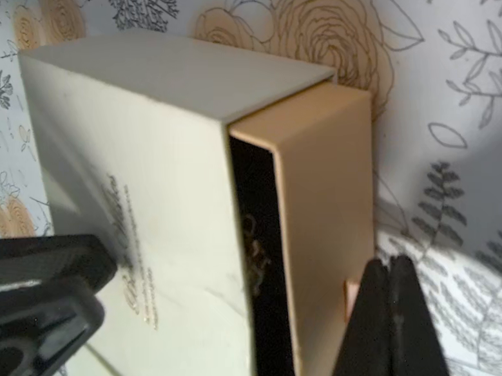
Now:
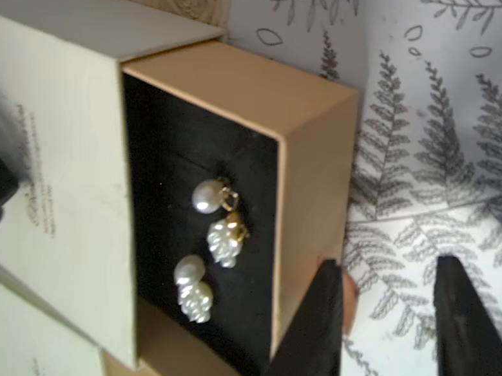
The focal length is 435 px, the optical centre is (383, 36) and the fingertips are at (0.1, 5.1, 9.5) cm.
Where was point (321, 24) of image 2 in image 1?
out of view
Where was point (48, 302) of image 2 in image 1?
out of view
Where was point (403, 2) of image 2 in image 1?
out of view
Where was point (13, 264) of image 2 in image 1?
[113, 356]
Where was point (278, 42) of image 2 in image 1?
[460, 145]
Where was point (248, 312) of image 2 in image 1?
out of view
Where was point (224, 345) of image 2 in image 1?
out of view
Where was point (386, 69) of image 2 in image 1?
out of view
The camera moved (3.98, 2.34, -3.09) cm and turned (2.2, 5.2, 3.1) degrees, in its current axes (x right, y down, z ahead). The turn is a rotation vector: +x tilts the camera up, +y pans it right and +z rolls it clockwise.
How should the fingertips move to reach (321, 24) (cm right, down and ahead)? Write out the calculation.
Match in image 1: out of view, so can't triangulate
Estimated depth: about 11.8 cm
Right of the camera = (x - centre x) * depth / focal length = (321 - 383) * 11.8 / 435 = -1.7 cm
Down from the camera = (y - centre y) * depth / focal length = (24 - 36) * 11.8 / 435 = -0.3 cm
Offset = (right, down, depth) - fingertips = (-1.7, -0.3, 11.8) - (0.1, 5.1, 9.5) = (-1.8, -5.4, 2.3) cm
Is that point where the fingertips would close? no
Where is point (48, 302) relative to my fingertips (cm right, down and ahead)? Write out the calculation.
Match in image 1: out of view, so can't triangulate
Estimated depth: about 14.9 cm
Right of the camera: about -11.6 cm
Down from the camera: about 8.6 cm
Offset = (right, down, depth) - fingertips = (-11.6, 8.6, 14.9) - (0.1, 5.1, 9.5) = (-11.7, 3.5, 5.4) cm
Is that point where the fingertips would close? no
